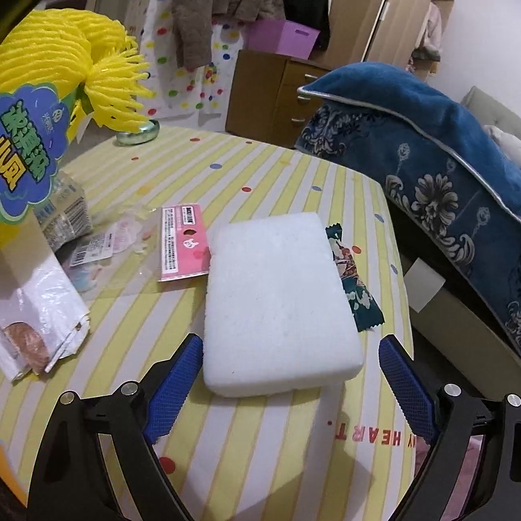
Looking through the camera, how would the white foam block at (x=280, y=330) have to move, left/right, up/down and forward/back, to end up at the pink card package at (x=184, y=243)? left: 7.1 centimetres / up: 4.5 centimetres / forward: 6.0 centimetres
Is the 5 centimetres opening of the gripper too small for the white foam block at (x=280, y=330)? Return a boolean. true
